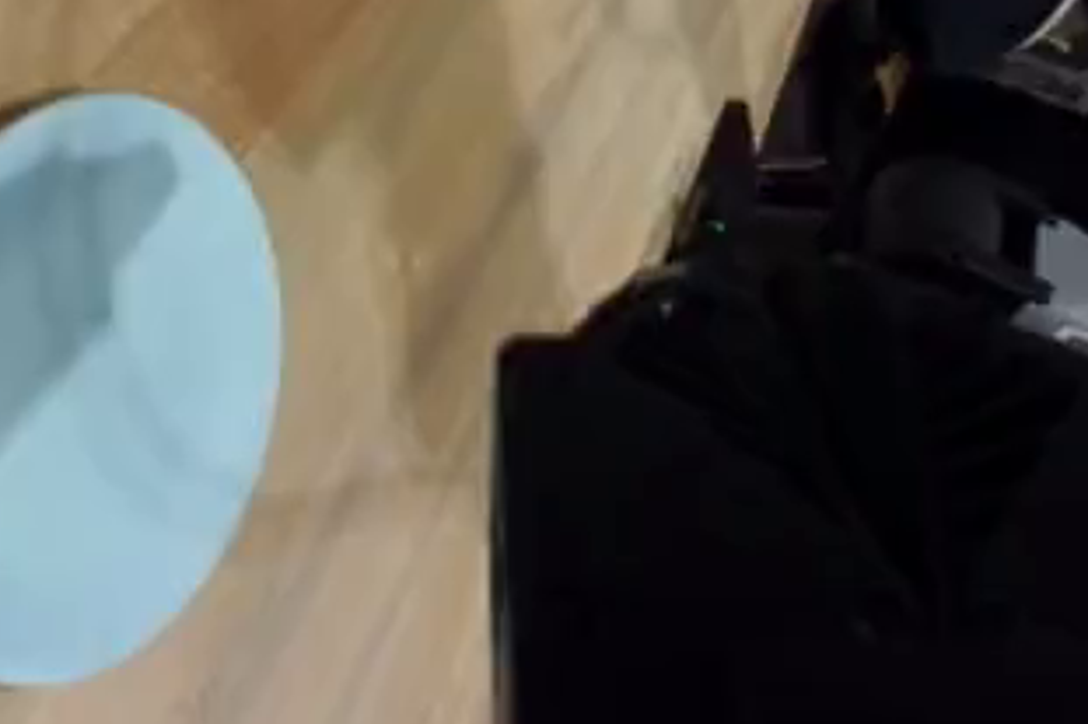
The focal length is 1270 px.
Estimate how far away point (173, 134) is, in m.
0.268
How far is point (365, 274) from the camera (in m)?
0.358
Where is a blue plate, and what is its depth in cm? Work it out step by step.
Position in the image: (75, 341)
Opposite edges: (10, 685), (128, 95)
Apparent size = √((128 - 10)² + (685 - 95)²) = 602 px
True size ≈ 11.3 cm
Depth = focal length · true size / apparent size = 1270 · 11.3 / 602 = 23.8 cm
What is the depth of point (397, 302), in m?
0.374
